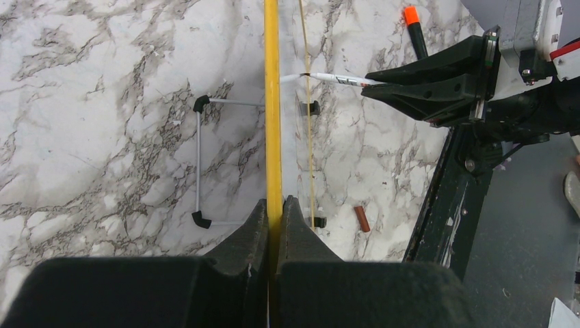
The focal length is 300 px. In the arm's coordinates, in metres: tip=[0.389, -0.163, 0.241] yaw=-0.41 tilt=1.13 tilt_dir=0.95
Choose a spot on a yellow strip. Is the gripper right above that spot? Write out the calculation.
Yellow strip: pixel (276, 206)
Spot straight below the gripper: (204, 220)
Gap right in the picture: about -0.012 m, ignoring height (the point only appears right of the landing spot because of the viewpoint)
Gap up in the picture: about -0.003 m
Picture right, in the arm's axes = (cos(yaw), sin(yaw)) = (cos(-0.41), sin(-0.41)) = (0.917, -0.399)
Picture up, in the arm's axes = (-sin(yaw), cos(yaw)) = (0.399, 0.917)
Move = gap right * picture right + gap up * picture up = -0.012 * (0.917, -0.399) + (-0.003) * (0.399, 0.917) = (-0.012, 0.002) m
New position = tip + move = (0.389, -0.163) + (-0.012, 0.002) = (0.377, -0.161) m
Length of the move = sqrt((-0.012)^2 + 0.002^2) = 0.012 m
Lined up (within 0.02 m)? 0.012 < 0.02, so yes
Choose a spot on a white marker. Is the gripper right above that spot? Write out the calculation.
White marker: pixel (363, 82)
Spot straight below the gripper: (204, 220)
Gap right in the picture: about 0.152 m
Gap up in the picture: about 0.158 m
Picture right, in the arm's axes = (cos(yaw), sin(yaw)) = (cos(-0.41), sin(-0.41)) = (0.917, -0.399)
Picture up, in the arm's axes = (-sin(yaw), cos(yaw)) = (0.399, 0.917)
Move = gap right * picture right + gap up * picture up = 0.152 * (0.917, -0.399) + 0.158 * (0.399, 0.917) = (0.202, 0.084) m
New position = tip + move = (0.389, -0.163) + (0.202, 0.084) = (0.591, -0.079) m
Length of the move = sqrt(0.202^2 + 0.084^2) = 0.219 m
Lined up (within 0.02 m)? 0.219 >= 0.02, so no
